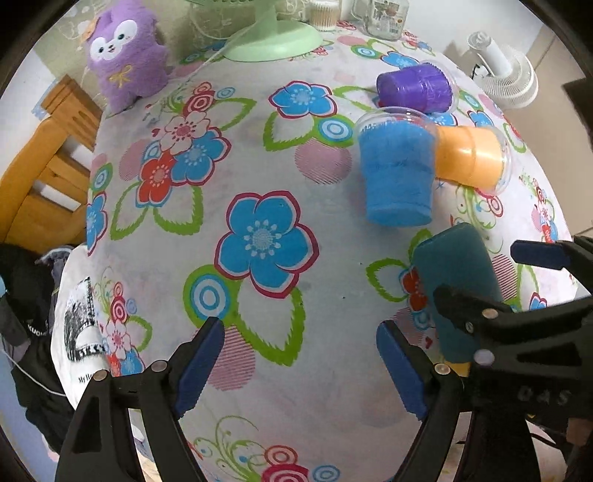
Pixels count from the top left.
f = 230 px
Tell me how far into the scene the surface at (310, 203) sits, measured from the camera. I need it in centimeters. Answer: 19.6 cm
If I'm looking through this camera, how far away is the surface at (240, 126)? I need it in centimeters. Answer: 21.9 cm
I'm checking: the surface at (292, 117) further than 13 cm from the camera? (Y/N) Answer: Y
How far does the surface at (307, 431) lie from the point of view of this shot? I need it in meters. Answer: 0.156 m
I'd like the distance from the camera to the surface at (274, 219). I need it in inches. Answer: 7.7 in
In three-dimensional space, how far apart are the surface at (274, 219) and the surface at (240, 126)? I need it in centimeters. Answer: 12.6 cm
